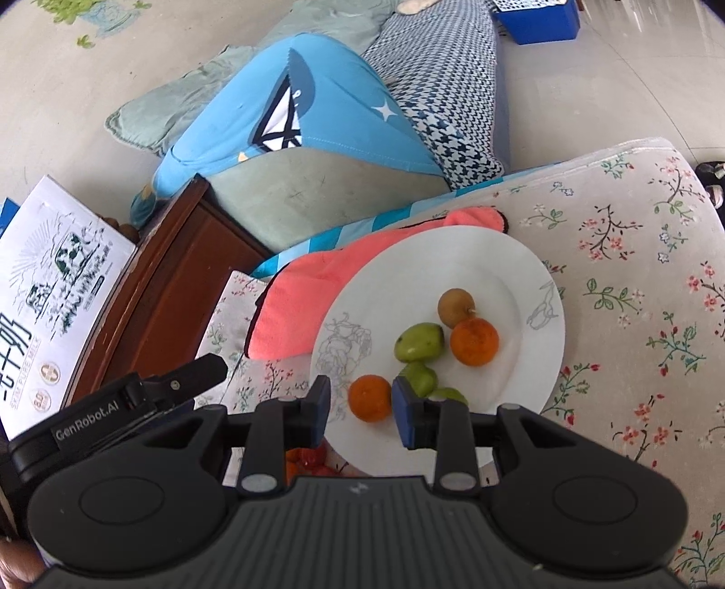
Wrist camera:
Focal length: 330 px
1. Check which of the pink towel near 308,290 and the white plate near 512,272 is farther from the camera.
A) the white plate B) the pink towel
B) the pink towel
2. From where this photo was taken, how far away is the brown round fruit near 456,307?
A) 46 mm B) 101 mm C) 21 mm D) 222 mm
D) 222 mm
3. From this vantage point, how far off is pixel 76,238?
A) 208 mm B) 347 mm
B) 347 mm
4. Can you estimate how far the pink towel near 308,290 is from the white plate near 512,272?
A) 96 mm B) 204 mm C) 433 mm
B) 204 mm
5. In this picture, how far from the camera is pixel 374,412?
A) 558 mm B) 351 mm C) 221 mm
C) 221 mm
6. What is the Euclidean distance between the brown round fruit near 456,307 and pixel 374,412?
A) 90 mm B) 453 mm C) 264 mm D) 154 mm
A) 90 mm
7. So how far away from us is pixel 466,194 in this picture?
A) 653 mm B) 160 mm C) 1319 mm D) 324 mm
D) 324 mm
